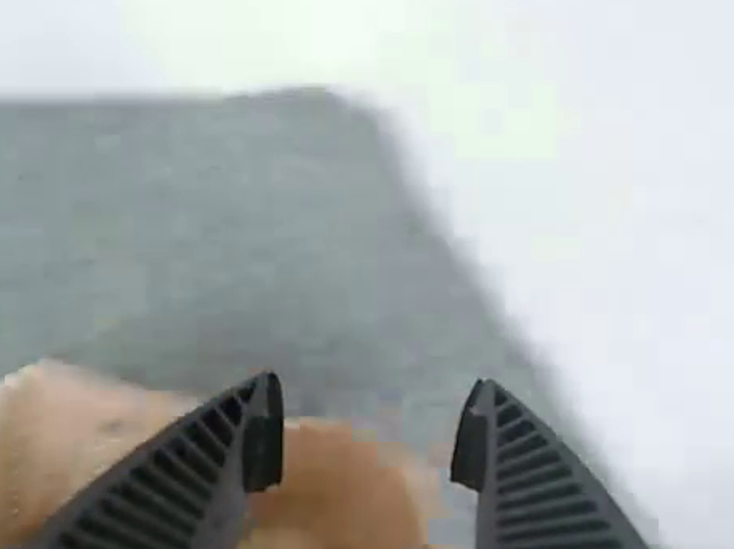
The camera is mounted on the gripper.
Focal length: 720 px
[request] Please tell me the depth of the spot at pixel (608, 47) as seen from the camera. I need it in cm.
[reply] I'd estimate 46.5 centimeters.
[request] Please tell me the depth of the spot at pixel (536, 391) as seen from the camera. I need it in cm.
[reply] I'd estimate 51.4 centimeters.
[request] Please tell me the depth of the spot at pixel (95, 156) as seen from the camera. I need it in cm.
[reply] I'd estimate 48.7 centimeters.
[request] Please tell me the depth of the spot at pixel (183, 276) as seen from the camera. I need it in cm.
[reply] I'd estimate 45.5 centimeters.
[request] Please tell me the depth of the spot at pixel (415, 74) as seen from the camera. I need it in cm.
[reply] I'd estimate 60.6 centimeters.
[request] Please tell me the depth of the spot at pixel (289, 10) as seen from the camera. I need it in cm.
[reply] I'd estimate 55.9 centimeters.
